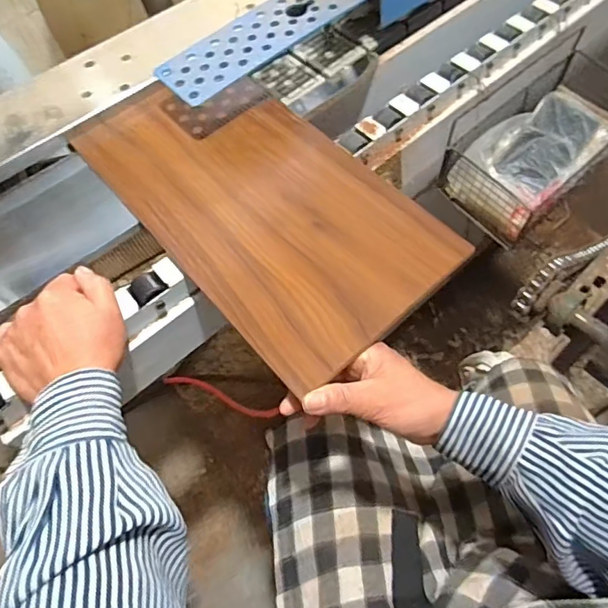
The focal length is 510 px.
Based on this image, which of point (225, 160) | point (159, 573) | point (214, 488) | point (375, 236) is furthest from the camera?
point (214, 488)

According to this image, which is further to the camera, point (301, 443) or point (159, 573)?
point (301, 443)

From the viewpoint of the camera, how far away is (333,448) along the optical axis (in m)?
0.589

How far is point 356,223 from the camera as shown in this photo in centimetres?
44.9

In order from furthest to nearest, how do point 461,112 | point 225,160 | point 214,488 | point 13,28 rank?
1. point 13,28
2. point 214,488
3. point 461,112
4. point 225,160

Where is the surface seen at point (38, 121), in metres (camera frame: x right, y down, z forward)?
(-0.274, -0.192, 0.562)

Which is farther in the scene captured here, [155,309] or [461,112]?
[461,112]

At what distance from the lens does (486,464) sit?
397 millimetres

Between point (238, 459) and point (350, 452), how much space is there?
80.1cm

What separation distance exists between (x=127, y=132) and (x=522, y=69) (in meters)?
0.478

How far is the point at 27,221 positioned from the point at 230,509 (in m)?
0.797

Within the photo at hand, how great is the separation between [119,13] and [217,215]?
2.483ft

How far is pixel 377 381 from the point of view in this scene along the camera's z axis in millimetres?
395

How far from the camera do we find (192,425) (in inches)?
55.88

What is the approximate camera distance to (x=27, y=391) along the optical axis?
0.431 m

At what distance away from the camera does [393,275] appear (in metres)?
0.422

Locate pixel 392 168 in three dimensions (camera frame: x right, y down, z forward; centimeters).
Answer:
(10.0, -15.2, 56.0)

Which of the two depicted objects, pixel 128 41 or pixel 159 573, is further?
pixel 128 41

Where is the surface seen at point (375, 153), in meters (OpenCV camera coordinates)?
(0.077, -0.159, 0.530)

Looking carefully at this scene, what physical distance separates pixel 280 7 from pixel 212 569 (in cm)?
113.8

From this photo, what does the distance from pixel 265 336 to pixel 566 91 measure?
606mm

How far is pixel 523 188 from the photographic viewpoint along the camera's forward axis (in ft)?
2.049

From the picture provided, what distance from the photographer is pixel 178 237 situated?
0.473 m
